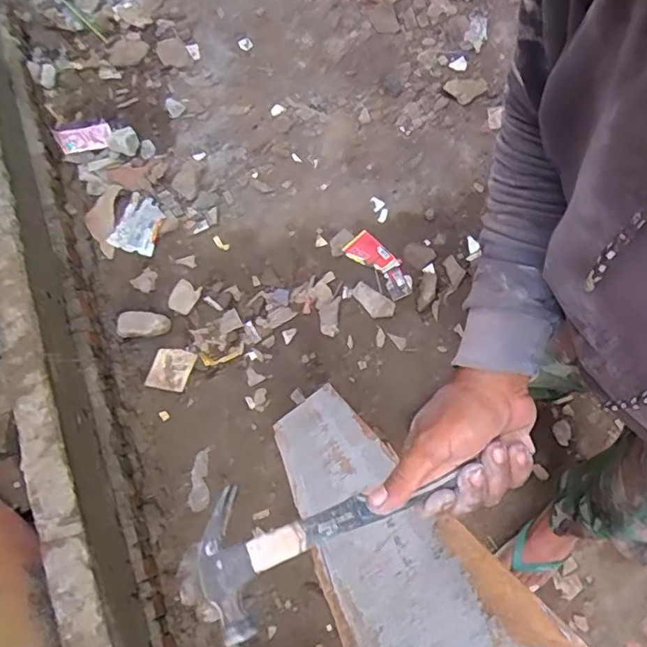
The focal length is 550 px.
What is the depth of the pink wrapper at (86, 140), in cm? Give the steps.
Edges: (57, 143), (112, 133)
Physical size ≈ 15.2 cm
Apparent size = sqrt((112 - 57)^2 + (143 - 133)^2) = 56 px
Depth = focal length * physical size / apparent size = 550 * 15.2 / 56 = 149.3 cm
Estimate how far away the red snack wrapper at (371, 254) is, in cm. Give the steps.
Edges: (352, 238), (387, 271)
Physical size ≈ 13.0 cm
Apparent size = sqrt((387 - 352)^2 + (271 - 238)^2) = 48 px
Depth = focal length * physical size / apparent size = 550 * 13.0 / 48 = 149.0 cm
